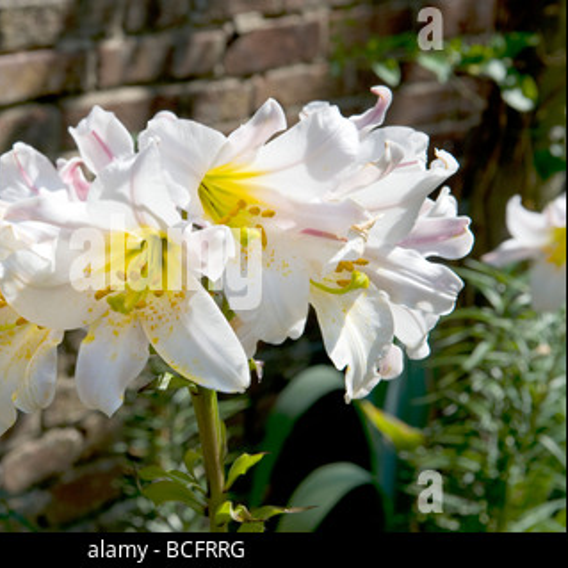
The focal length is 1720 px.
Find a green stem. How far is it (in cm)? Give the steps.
Location: (210, 449)
Endpoints: (205, 389), (219, 531)
Size in the image = √((219 − 205)² + (531 − 389)²) = 143 px
Real size ≈ 10.7 cm
Depth = focal length × real size / size in the image = 1720 × 10.7 / 143 = 128.7 cm
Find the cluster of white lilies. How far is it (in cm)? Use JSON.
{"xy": [157, 253], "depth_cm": 122.5}
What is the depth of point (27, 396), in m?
1.24
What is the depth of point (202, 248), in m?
1.18
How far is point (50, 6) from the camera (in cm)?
209.8
